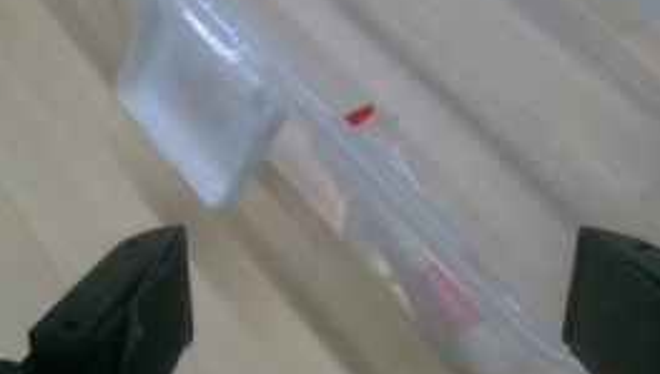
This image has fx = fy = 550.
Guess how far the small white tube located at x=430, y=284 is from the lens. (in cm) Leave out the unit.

21.5

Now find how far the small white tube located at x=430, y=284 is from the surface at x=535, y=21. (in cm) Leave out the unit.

16.6

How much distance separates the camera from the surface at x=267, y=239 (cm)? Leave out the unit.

24.5

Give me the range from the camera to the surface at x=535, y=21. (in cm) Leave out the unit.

29.7

